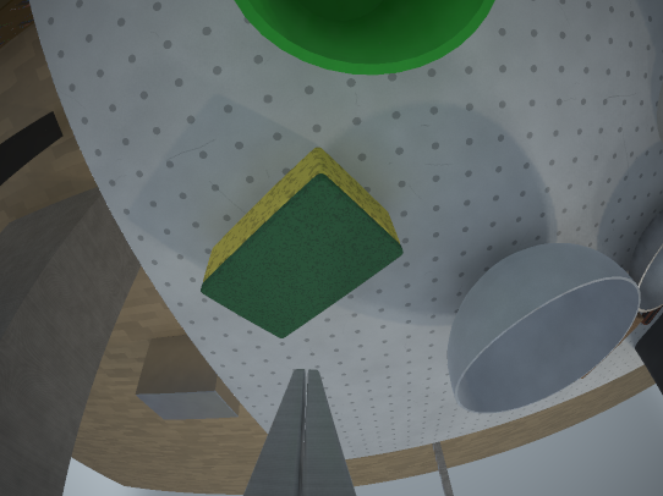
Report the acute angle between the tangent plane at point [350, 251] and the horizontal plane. 0 degrees
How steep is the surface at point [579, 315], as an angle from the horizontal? 60 degrees
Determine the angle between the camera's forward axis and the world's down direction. 38 degrees
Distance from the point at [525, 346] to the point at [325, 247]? 217mm
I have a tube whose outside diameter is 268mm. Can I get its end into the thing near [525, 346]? no
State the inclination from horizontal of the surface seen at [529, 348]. 57 degrees
